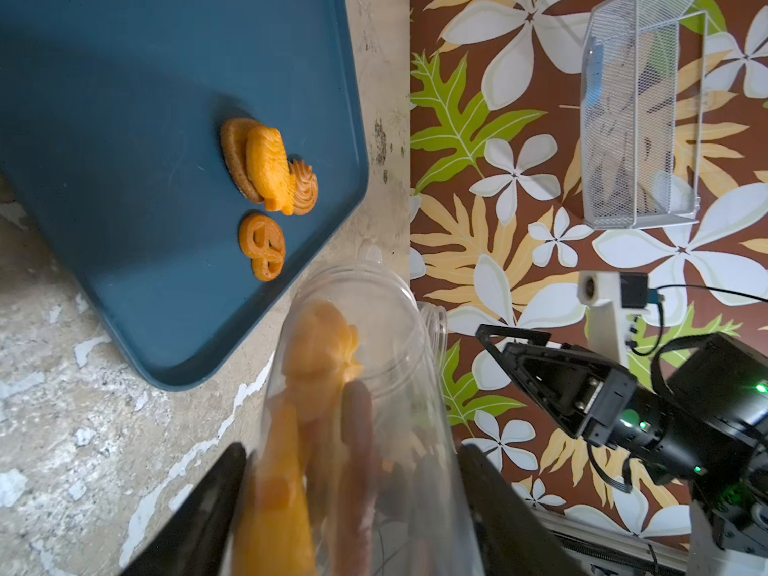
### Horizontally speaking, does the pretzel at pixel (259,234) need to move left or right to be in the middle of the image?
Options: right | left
right

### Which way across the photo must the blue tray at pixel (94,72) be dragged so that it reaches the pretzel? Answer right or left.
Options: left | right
right

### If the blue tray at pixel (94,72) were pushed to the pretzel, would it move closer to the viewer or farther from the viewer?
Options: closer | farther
farther

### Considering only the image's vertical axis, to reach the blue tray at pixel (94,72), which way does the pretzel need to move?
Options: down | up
up

